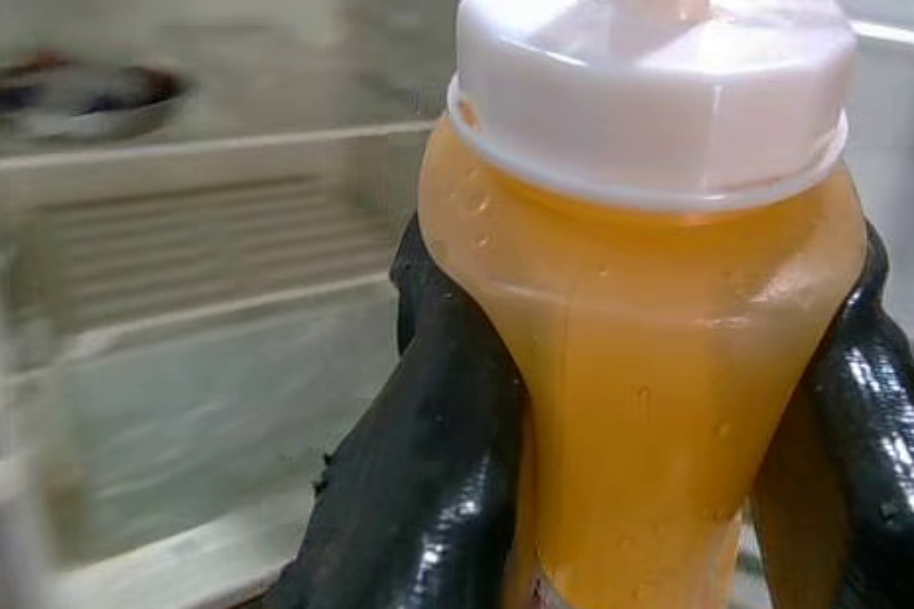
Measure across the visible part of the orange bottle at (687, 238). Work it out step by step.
Physical size ~ 3.8 cm
Endpoints: (432, 253), (863, 229)
Size in the image = sqrt((863 - 432)**2 + (253 - 229)**2) = 432 px
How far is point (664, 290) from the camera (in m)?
0.062
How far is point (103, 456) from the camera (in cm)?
69.6
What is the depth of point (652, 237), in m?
0.062
